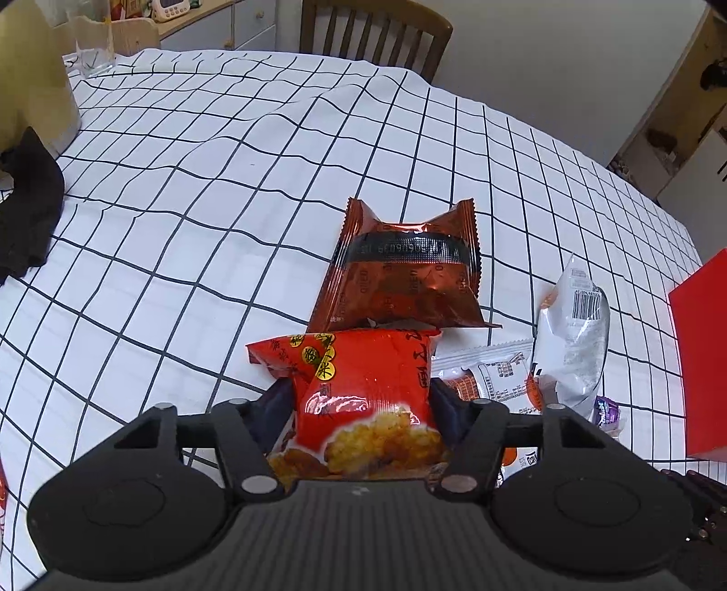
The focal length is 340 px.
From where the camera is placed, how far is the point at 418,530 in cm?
4.8

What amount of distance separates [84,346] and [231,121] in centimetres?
22.1

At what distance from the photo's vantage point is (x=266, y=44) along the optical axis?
2.309ft

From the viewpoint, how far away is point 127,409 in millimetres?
138

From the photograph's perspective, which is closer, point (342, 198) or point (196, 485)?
point (196, 485)

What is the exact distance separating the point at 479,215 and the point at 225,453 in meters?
0.241

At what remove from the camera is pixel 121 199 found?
197 millimetres

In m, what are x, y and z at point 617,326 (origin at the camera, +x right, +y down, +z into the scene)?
(0.216, 0.019, 0.225)

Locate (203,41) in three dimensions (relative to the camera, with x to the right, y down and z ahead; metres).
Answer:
(-0.290, -0.488, 0.442)

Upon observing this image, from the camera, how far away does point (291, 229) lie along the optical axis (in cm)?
20.9

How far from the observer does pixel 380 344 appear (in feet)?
0.420

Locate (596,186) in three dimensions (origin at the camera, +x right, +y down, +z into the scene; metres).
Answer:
(0.294, -0.145, 0.328)

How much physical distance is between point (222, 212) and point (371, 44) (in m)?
0.851

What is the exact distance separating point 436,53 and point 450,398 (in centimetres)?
85.9

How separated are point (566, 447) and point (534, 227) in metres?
0.228

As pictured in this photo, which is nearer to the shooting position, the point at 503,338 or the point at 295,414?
the point at 295,414

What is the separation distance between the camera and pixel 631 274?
0.862 feet

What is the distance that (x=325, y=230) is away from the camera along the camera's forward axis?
0.701 ft

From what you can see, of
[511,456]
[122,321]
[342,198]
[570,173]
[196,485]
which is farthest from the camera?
[570,173]

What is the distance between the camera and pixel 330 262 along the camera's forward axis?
202mm

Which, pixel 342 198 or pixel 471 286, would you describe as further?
pixel 342 198

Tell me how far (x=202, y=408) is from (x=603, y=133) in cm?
126.0

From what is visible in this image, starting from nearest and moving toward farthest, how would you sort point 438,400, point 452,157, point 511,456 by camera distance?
point 438,400, point 511,456, point 452,157
